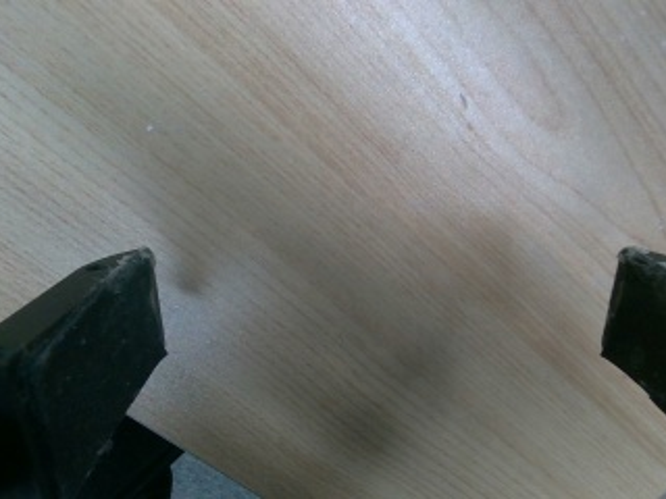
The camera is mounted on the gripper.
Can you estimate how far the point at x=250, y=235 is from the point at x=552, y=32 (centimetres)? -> roughly 8.2 centimetres
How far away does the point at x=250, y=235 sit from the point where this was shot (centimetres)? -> About 10.6 centimetres.
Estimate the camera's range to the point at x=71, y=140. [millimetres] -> It's roughly 100 millimetres from the lens.
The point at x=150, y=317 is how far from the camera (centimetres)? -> Estimated at 8.5 centimetres.
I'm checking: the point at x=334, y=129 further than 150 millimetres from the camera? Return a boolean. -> False
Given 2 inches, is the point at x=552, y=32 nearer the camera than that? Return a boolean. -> False
